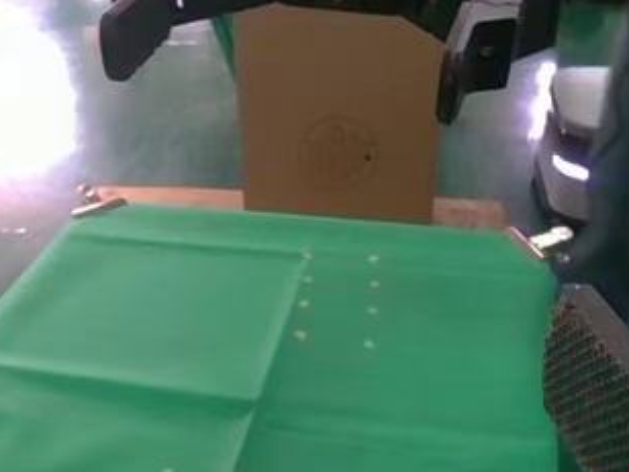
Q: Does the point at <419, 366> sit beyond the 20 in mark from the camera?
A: Yes
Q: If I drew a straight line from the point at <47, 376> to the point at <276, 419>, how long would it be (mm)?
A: 230
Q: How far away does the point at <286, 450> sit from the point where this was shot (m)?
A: 0.798
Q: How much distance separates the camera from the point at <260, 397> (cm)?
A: 85.6
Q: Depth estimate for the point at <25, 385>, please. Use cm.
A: 83.8
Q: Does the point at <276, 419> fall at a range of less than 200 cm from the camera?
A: Yes
